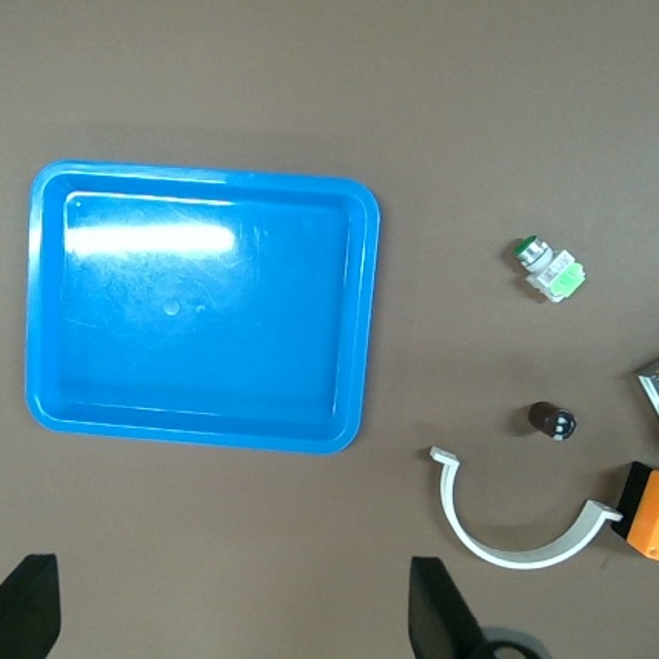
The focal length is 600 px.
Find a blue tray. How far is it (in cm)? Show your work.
Position in the image: (199, 297)
Opposite edges: (28, 292), (369, 319)
Apparent size = sqrt((369 - 28)^2 + (319 - 292)^2) = 342 px
Actual size ≈ 33.1 cm
Depth = focal length * actual size / apparent size = 600 * 33.1 / 342 = 58.1 cm
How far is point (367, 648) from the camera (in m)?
0.64
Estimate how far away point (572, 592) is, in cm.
62.4
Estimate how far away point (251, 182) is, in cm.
55.3
